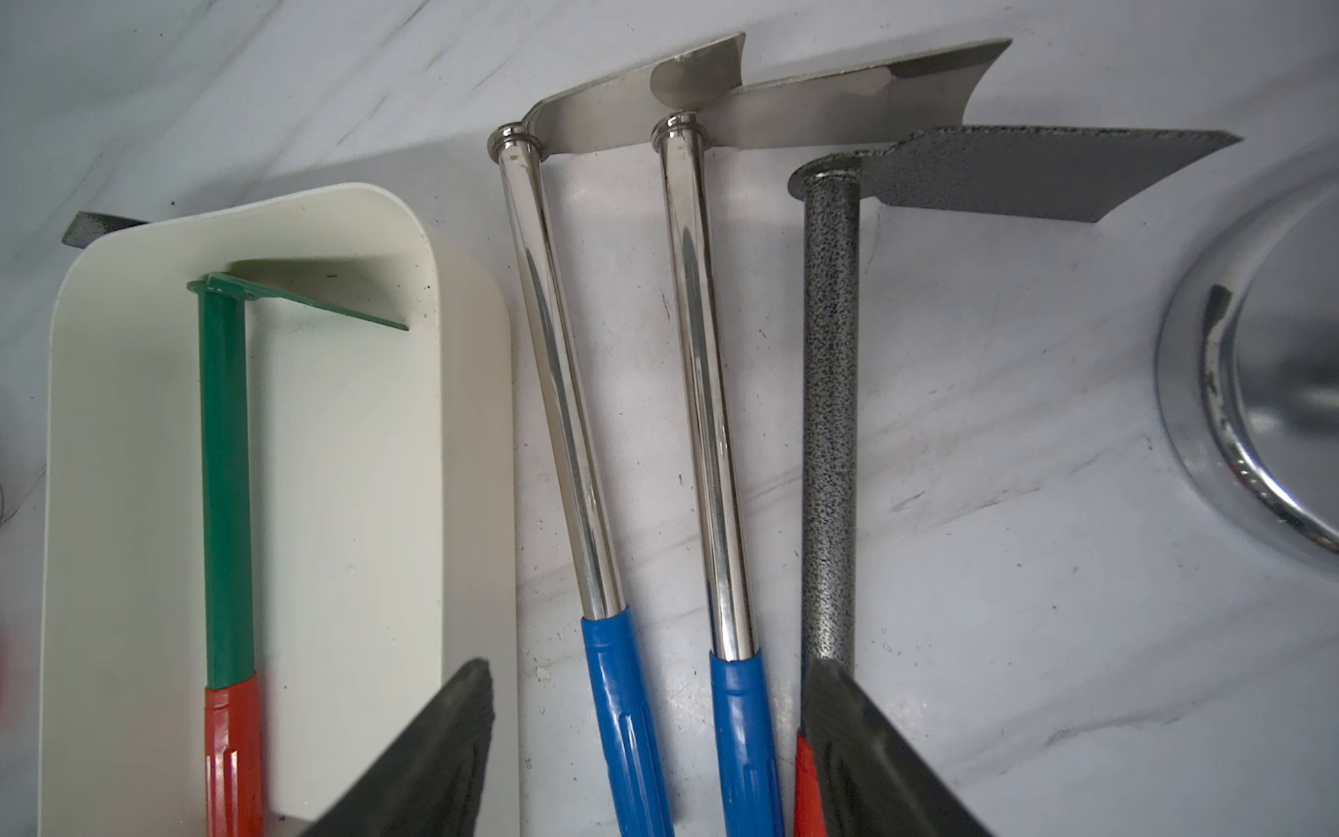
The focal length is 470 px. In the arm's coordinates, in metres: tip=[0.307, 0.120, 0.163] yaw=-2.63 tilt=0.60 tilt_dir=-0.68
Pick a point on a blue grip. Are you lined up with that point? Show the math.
Blue grip: pixel (611, 640)
Going straight down, the gripper lands at: (721, 562)
Error right in the image ≈ -0.055 m
Error up in the image ≈ -0.038 m
Image right, in the arm's axes = (cos(yaw), sin(yaw)) = (cos(-2.63), sin(-2.63)) = (-0.872, -0.490)
Image up, in the arm's axes = (-sin(yaw), cos(yaw)) = (0.490, -0.872)
Move = error right × image right + error up × image up = -0.055 × (-0.872, -0.490) + (-0.038) × (0.490, -0.872) = (0.029, 0.060) m
Target = tip + move = (0.307, 0.120) + (0.029, 0.060) = (0.336, 0.180) m
Distance to move = √(0.029² + 0.060²) = 0.067 m
Lined up (within 0.02 m)? 0.067 ≥ 0.02, so no
